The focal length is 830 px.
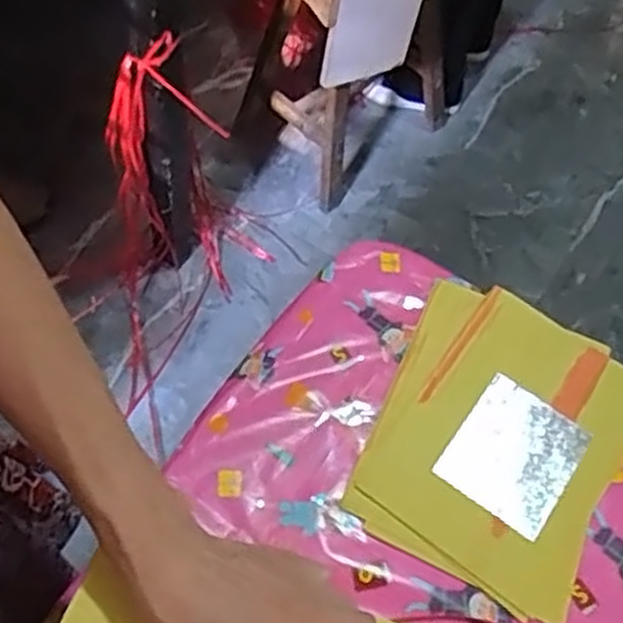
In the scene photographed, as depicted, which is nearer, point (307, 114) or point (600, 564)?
point (600, 564)

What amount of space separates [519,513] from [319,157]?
118.2 cm

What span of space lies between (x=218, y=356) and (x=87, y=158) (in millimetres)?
674

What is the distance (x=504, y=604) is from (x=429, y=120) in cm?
132.1

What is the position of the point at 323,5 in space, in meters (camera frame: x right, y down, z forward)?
(0.020, -0.486, 1.295)

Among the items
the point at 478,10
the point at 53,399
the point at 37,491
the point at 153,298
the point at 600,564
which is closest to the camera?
the point at 53,399

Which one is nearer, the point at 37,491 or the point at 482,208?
the point at 37,491

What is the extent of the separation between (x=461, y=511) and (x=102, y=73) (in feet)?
4.772

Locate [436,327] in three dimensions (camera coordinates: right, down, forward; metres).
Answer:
(0.108, 0.013, 0.719)

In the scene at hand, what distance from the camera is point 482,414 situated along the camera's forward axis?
0.681 metres

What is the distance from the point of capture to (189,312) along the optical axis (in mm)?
1562

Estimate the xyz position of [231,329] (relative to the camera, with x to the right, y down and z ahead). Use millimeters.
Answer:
(-148, 32, 1534)

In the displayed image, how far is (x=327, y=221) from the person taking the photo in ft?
5.509

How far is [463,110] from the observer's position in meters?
1.818

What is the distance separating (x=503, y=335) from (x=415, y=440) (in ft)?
0.401

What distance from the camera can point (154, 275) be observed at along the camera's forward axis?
1.577 metres

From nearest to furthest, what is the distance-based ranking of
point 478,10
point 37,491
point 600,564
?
point 37,491
point 600,564
point 478,10

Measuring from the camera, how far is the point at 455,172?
5.675 feet

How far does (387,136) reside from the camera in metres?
1.790

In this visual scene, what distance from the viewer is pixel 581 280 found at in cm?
162.2

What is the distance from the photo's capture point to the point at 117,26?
1730 millimetres

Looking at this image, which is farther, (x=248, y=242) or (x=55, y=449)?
(x=248, y=242)

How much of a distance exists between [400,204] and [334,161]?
16.3 centimetres
